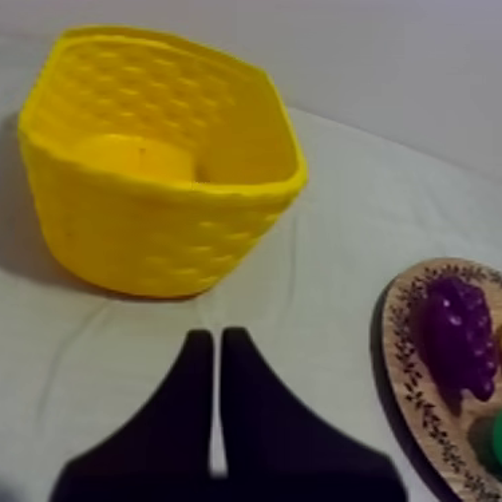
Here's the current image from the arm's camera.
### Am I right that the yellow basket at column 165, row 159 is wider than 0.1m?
yes

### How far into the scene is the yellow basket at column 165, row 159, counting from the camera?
502mm

